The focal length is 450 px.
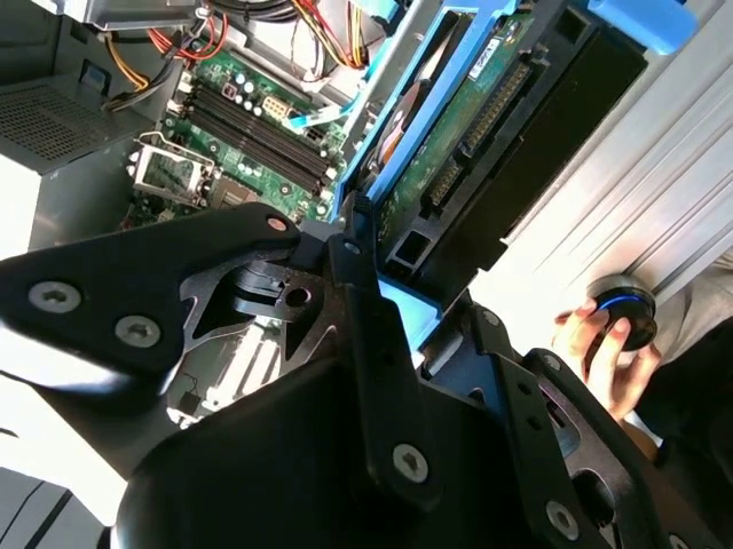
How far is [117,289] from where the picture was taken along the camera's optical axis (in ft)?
0.240

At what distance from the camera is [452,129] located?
0.119m

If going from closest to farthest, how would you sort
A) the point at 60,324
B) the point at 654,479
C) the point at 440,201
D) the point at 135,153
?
the point at 60,324 < the point at 654,479 < the point at 440,201 < the point at 135,153

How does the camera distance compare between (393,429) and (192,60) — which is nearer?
(393,429)

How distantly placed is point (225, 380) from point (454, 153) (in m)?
0.388

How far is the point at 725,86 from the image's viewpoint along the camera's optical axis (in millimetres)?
366

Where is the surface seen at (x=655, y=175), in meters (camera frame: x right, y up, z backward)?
(0.264, 0.088, -0.408)

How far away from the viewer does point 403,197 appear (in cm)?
13.4

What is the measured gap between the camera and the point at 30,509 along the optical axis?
1.167m

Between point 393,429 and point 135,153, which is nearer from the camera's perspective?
point 393,429

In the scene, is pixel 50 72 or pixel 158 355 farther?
pixel 50 72

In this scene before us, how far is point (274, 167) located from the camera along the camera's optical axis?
1.361 feet

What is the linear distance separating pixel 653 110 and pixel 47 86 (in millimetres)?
512

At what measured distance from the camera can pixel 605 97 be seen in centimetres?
10.0

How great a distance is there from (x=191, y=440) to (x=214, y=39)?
399mm

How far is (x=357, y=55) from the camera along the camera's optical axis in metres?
0.329

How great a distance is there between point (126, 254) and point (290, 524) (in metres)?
0.054

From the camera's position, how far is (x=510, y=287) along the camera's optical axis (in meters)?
0.482

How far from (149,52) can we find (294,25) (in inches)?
5.17

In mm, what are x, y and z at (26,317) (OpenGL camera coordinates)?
(-47, -6, -62)

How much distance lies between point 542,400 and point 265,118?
1.201ft

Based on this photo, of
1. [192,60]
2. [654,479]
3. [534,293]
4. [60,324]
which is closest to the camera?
[60,324]

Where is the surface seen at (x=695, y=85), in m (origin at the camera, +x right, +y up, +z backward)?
(0.272, 0.154, -0.368)
